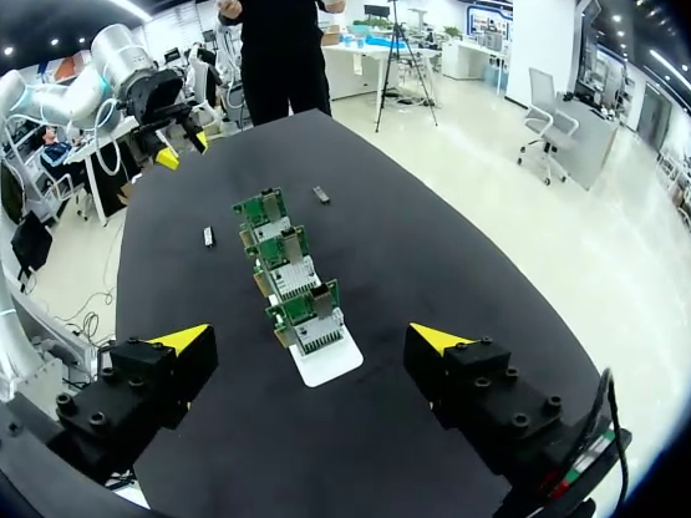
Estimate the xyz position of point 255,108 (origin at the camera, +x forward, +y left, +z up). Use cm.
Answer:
(94.4, 37.3, 63.9)

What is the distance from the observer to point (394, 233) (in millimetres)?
442

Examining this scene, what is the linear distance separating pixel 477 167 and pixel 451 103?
4.921 ft

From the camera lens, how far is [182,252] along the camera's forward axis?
1.448 feet

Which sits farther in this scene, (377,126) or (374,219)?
(377,126)

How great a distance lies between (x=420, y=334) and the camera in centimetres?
10.0

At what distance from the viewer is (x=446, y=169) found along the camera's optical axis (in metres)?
1.852

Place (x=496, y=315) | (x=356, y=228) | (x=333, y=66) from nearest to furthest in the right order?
(x=496, y=315) < (x=356, y=228) < (x=333, y=66)

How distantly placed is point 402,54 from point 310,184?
2.471 m

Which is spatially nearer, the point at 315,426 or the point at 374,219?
the point at 315,426

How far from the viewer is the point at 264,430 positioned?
0.264 m

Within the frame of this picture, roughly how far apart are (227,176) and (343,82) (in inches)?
107.90

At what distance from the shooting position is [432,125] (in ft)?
7.617

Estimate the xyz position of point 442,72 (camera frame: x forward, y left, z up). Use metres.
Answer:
(3.593, -1.838, 3.233)

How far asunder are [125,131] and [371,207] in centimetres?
202.2

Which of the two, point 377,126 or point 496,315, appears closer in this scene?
point 496,315

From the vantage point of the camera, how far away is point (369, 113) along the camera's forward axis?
2.517 meters

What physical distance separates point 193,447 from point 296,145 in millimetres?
692

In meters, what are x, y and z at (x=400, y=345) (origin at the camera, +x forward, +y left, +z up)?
(0.328, -0.073, -0.114)

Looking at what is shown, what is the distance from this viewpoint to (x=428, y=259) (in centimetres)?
40.5

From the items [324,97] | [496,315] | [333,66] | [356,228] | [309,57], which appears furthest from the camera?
[333,66]

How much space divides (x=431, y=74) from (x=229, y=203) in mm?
3052

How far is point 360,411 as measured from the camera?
0.916ft
